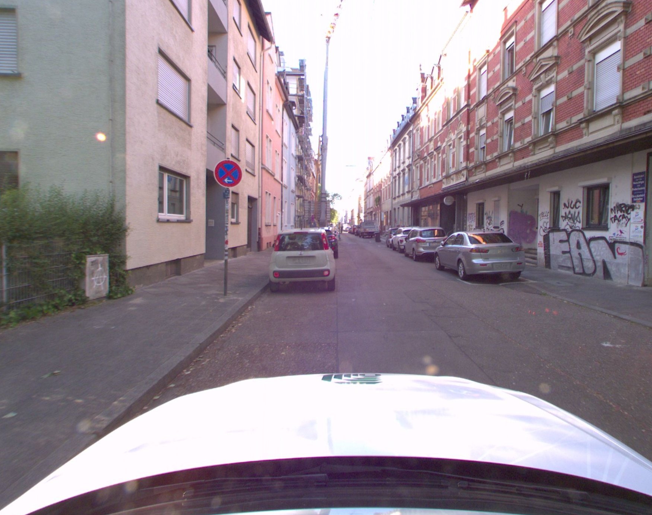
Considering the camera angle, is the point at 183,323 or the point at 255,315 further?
the point at 255,315

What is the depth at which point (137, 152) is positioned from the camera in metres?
7.77

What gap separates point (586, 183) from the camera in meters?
10.4

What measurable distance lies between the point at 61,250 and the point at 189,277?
4.10 meters

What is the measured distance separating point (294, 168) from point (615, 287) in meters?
31.1

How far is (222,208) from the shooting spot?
47.3ft

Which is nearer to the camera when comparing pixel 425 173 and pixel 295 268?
pixel 295 268

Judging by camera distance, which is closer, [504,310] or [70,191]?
[504,310]

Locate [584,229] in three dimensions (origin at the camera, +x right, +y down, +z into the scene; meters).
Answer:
(8.02, -0.85, 10.74)

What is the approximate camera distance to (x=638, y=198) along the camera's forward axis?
8712 millimetres

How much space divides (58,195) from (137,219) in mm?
1426

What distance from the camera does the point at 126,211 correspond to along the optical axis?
7543 mm

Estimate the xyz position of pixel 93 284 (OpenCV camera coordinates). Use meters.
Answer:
(-4.04, 0.45, 6.64)

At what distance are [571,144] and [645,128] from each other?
450cm

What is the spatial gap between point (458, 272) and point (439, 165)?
59.0 feet

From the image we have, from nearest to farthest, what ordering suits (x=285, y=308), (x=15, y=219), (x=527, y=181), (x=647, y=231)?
1. (x=15, y=219)
2. (x=285, y=308)
3. (x=647, y=231)
4. (x=527, y=181)

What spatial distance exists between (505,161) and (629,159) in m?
7.08

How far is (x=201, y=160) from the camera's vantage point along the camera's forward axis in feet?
37.9

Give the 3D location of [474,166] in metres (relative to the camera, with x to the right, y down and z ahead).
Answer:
(8.13, -4.90, 18.97)

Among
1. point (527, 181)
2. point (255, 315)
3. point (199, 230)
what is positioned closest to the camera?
point (255, 315)

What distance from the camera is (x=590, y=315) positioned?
21.5ft

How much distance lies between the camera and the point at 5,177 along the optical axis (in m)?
7.58

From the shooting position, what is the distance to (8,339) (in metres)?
4.71
